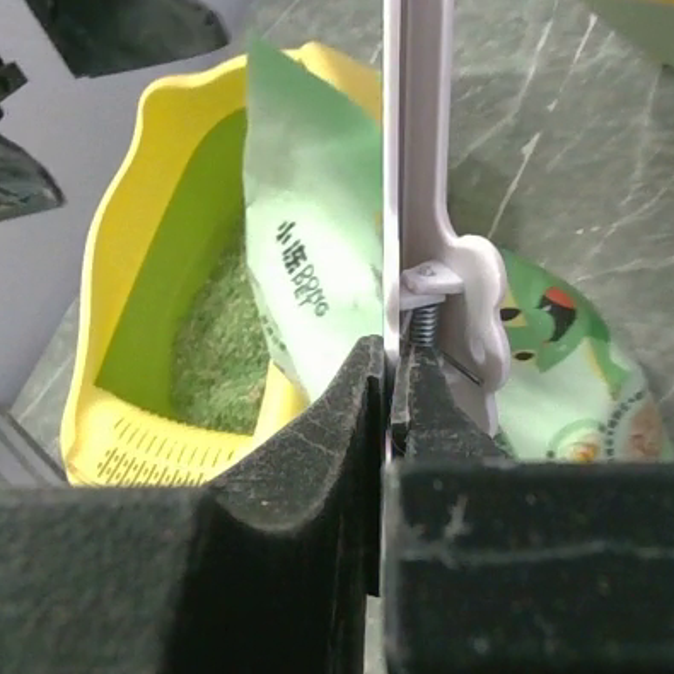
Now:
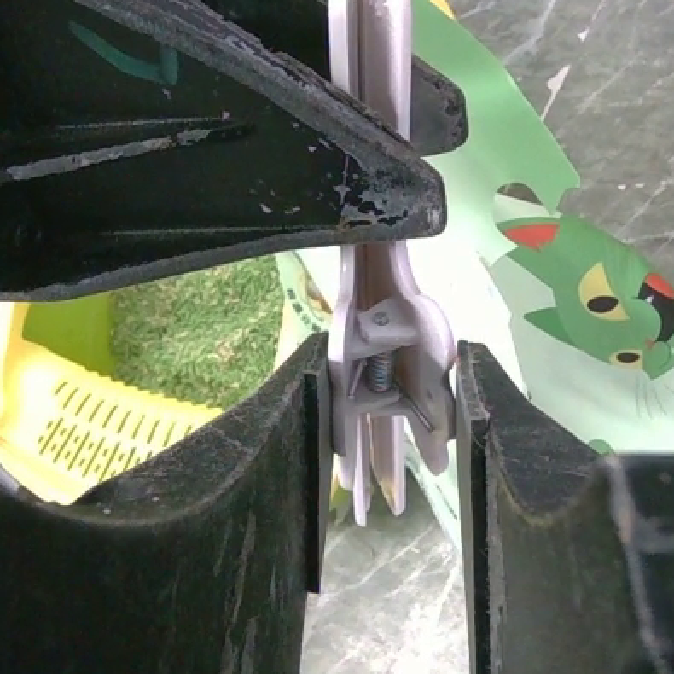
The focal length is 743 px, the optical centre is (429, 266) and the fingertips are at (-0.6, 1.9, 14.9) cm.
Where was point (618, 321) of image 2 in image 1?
[519, 327]
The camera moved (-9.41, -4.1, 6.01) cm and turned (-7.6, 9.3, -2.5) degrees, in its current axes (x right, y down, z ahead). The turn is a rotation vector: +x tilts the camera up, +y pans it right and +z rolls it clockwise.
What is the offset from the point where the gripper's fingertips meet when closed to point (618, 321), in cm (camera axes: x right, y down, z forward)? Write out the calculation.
Match in image 1: (519, 327)
Lens distortion: small
Corrected for the turn = (519, 327) rotated by (7.6, -9.3, 2.5) degrees = (397, 229)
Disparity in x = 397 - 618 = -221 px
Pixels from centre = 397 - 429 = -32 px
Depth = (focal length × move right - pixels from centre × move ahead) / disparity = (743 × (-9.41) - (-32) × 6.01) / (-221) = (-6991.63 - (-192.32)) / (-221) = -6799.31 / (-221) = 30.8 cm
Right of the camera = (x - centre x) × depth / focal length = (618 - 429) × 30.8 / 743 = 7.8 cm
Down from the camera = (y - centre y) × depth / focal length = (321 - 266) × 30.8 / 743 = 2.3 cm
Offset = (right, down, depth) - fingertips = (7.8, 2.3, 30.8) - (-0.6, 1.9, 14.9) = (8.4, 0.4, 15.9) cm
Would the fingertips close on that exact spot? no
